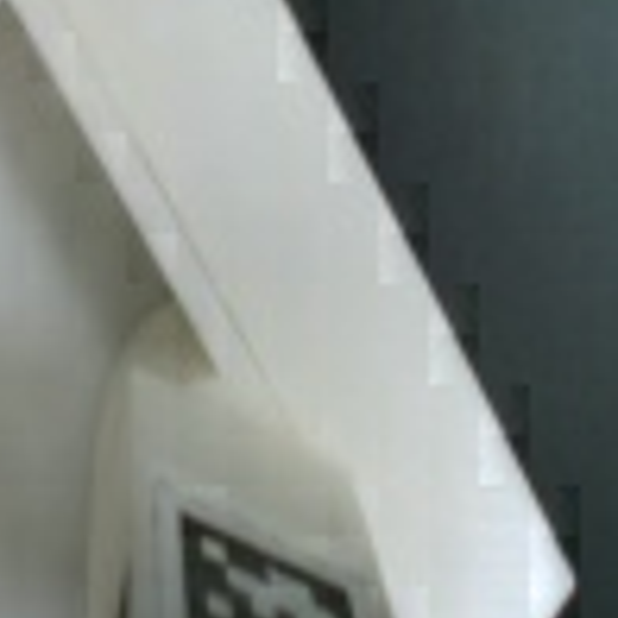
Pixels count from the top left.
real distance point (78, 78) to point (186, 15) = 1.4 cm
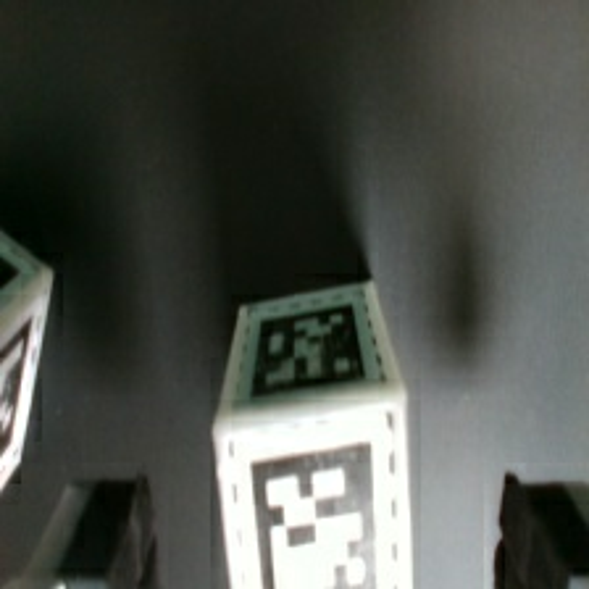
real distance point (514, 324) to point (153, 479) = 8.9 cm
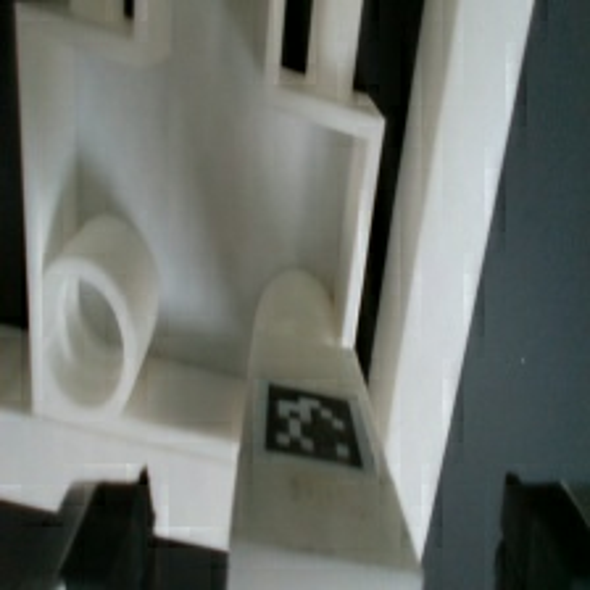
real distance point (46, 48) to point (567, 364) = 20.3 cm
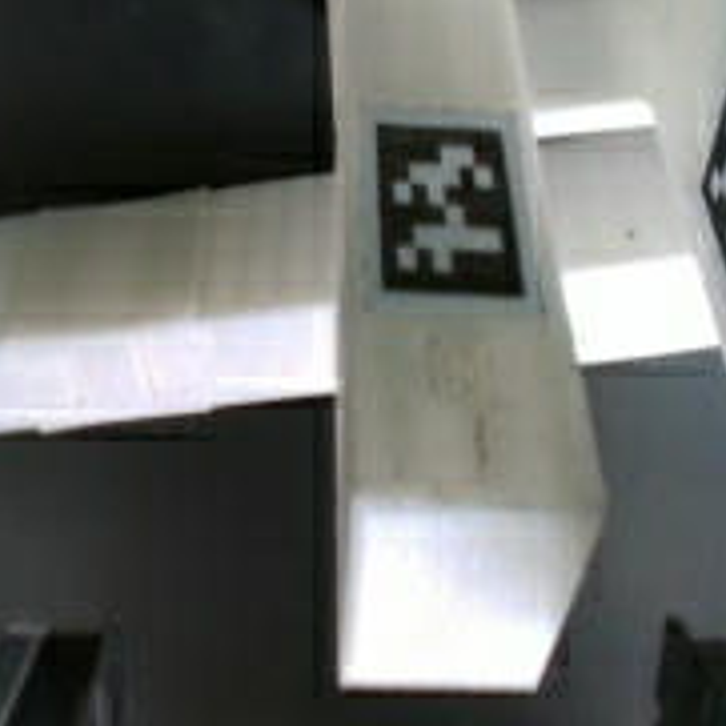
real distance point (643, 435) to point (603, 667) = 10.7 cm
